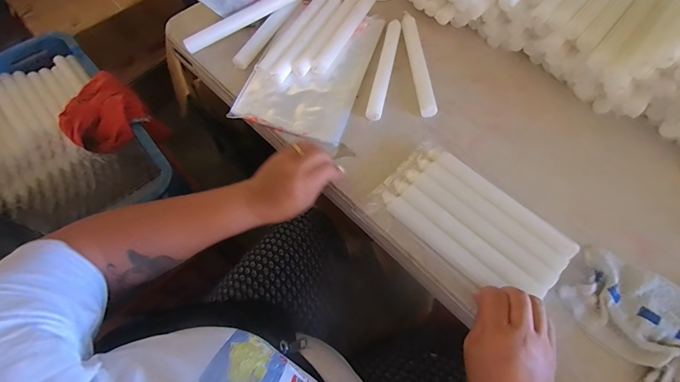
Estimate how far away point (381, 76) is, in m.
0.477
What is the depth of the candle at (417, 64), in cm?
49.3
